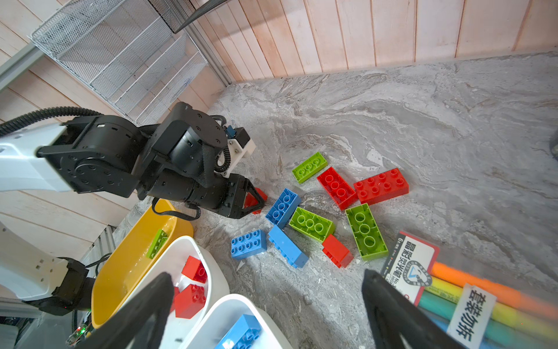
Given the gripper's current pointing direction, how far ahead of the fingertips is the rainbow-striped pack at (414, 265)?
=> 3 in
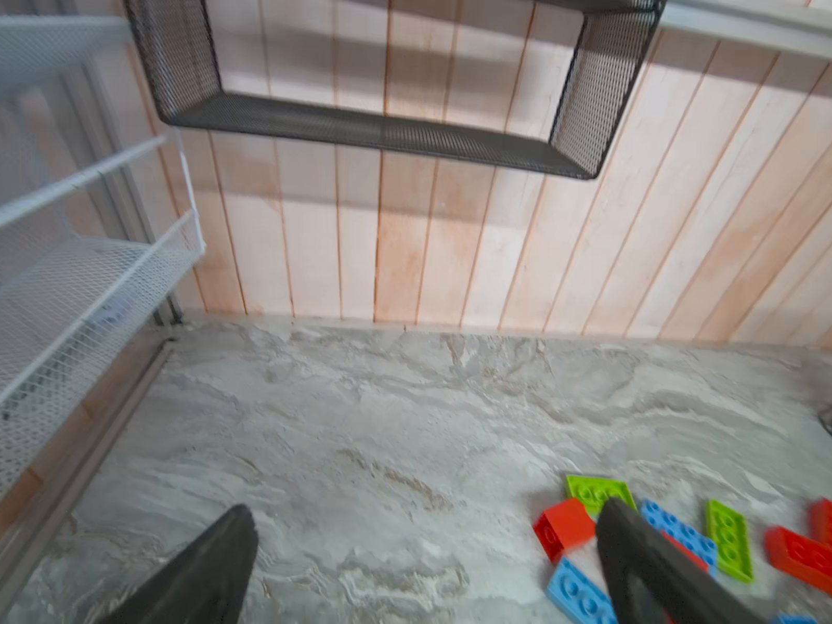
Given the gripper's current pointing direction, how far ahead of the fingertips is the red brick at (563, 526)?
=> 5 in
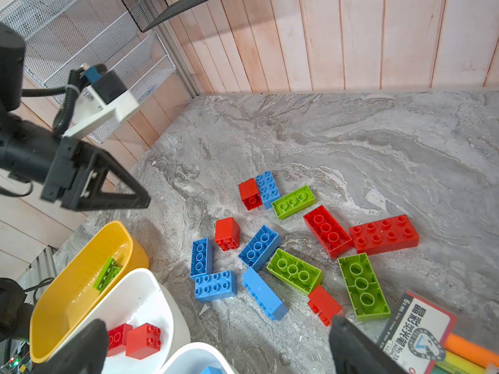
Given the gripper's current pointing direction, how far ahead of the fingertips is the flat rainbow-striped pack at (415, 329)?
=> 3 in
